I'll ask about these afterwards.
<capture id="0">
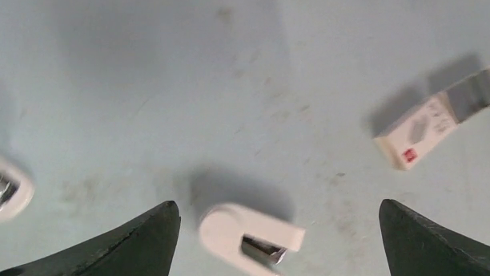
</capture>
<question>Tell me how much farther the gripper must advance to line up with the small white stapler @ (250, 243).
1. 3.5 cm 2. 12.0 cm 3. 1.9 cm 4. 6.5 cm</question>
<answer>3</answer>
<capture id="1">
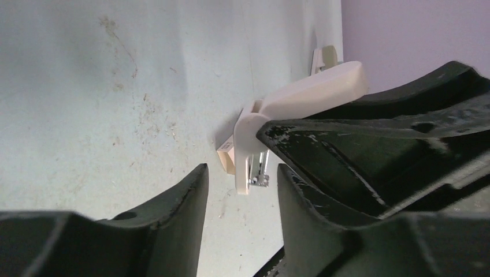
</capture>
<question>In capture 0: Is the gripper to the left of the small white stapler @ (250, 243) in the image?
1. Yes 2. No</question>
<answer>2</answer>
